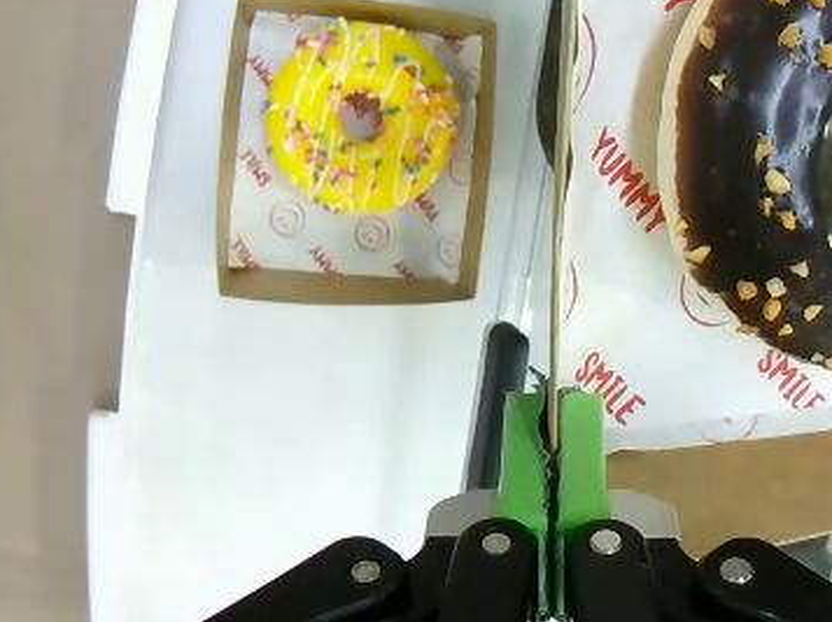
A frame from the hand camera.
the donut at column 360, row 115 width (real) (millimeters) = 92
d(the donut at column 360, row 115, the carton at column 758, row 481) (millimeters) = 275
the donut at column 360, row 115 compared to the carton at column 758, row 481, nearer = carton
